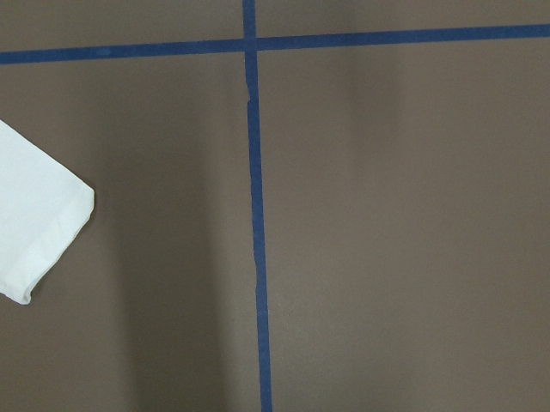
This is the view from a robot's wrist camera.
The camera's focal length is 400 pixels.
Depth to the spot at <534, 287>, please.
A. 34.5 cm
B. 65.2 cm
A
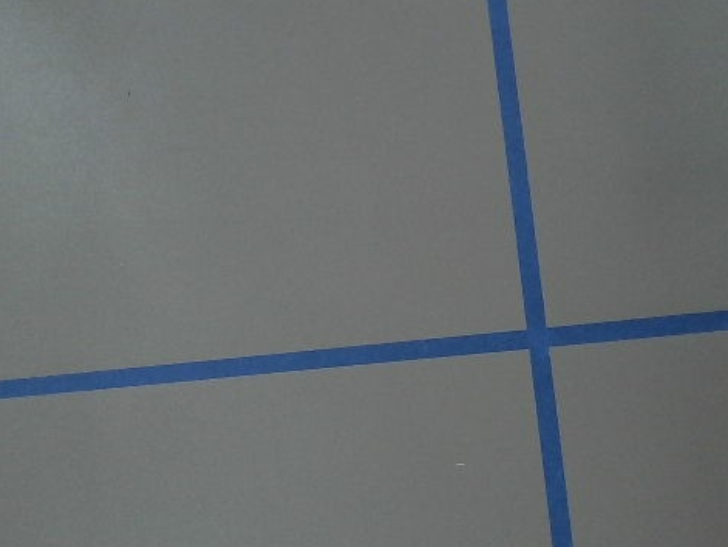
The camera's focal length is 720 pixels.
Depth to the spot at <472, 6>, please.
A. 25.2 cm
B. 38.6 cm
B
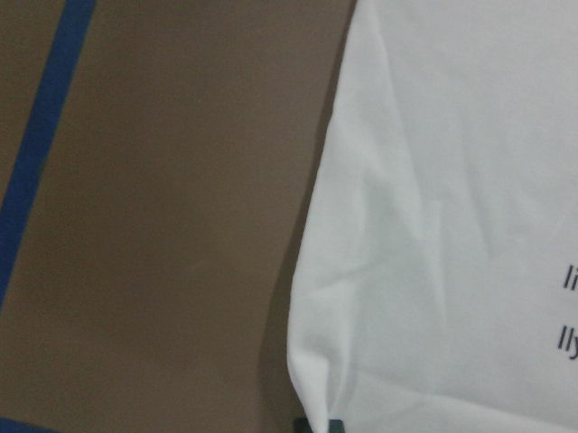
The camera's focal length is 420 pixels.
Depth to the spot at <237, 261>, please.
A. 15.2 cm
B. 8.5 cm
A
